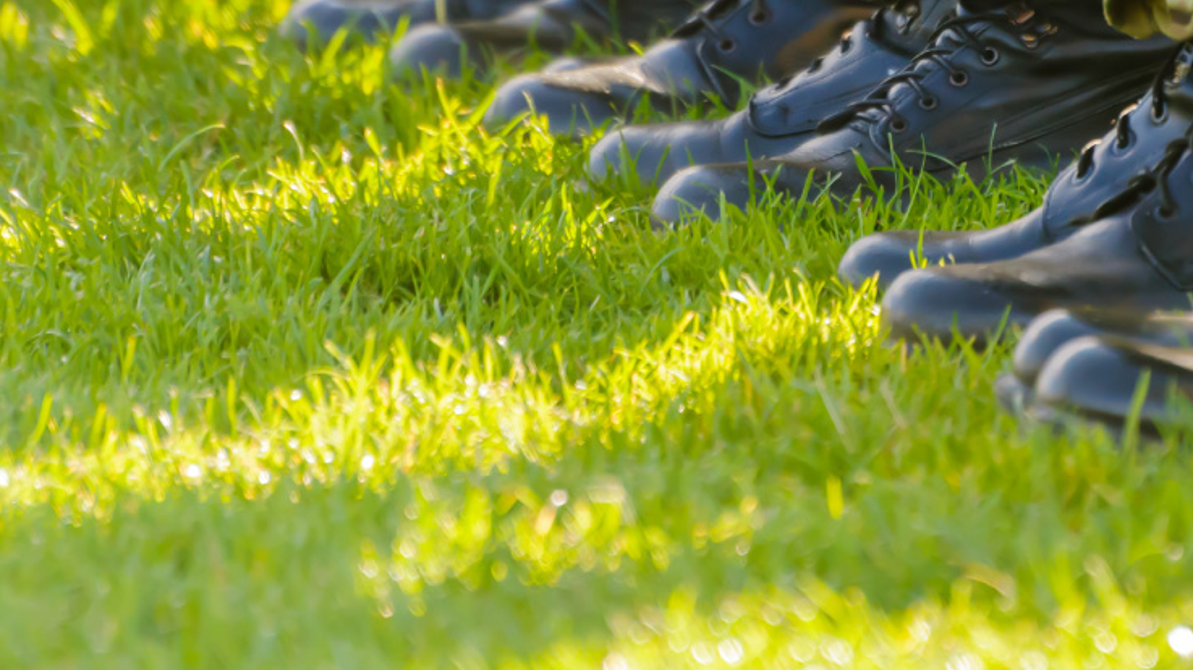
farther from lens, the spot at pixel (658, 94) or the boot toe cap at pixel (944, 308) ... spot at pixel (658, 94)
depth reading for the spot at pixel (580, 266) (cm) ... 174
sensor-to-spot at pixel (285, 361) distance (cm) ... 162
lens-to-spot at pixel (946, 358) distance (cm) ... 153
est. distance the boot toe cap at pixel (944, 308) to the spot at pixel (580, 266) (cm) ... 27
